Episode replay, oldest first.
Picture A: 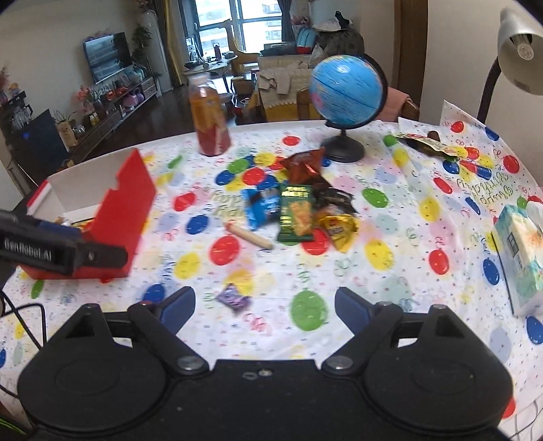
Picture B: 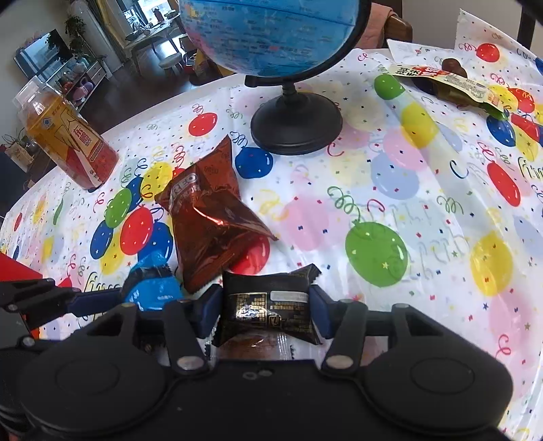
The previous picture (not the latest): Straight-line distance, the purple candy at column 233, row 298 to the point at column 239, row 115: 2565 mm.
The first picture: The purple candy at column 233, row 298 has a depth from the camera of 295 mm.
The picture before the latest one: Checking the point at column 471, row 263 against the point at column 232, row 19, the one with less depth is the point at column 471, row 263.
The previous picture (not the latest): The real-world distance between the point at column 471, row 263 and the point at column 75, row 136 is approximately 3197 mm.
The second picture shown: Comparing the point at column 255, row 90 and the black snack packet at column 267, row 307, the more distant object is the point at column 255, row 90.
